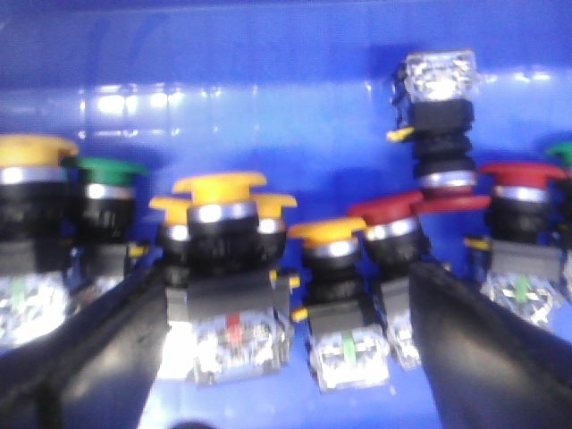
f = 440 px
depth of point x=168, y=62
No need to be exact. About 24 cm
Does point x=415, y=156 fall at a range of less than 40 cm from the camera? Yes
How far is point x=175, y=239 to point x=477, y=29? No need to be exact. About 20 cm
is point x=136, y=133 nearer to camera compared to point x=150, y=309 No
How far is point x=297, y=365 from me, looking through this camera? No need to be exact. About 22 cm
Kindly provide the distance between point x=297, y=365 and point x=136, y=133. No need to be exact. About 15 cm
